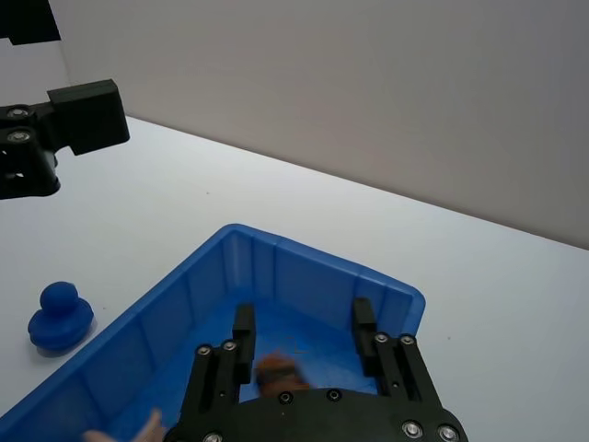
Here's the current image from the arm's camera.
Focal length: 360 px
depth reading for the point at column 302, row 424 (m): 0.10
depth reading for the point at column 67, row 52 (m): 0.70
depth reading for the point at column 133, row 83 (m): 0.65
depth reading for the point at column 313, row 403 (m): 0.11
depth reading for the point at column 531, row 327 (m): 0.34
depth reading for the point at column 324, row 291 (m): 0.31
